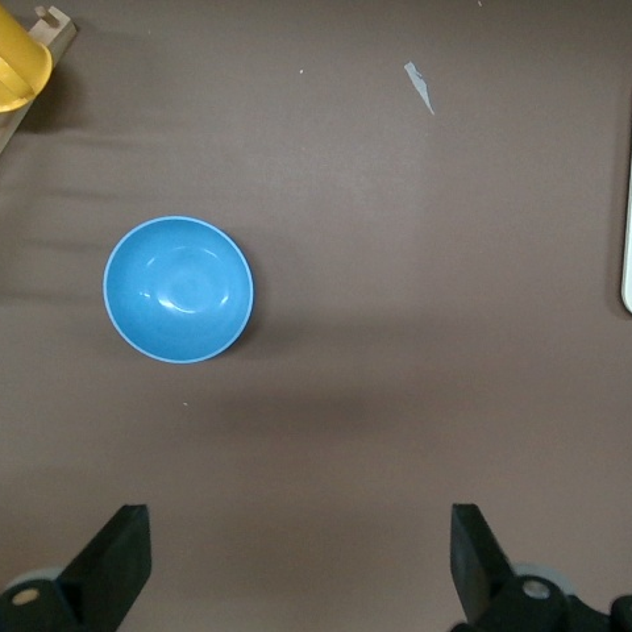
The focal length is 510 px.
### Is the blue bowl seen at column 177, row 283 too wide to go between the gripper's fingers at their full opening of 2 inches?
Yes.

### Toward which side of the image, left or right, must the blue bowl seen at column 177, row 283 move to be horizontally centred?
Right.

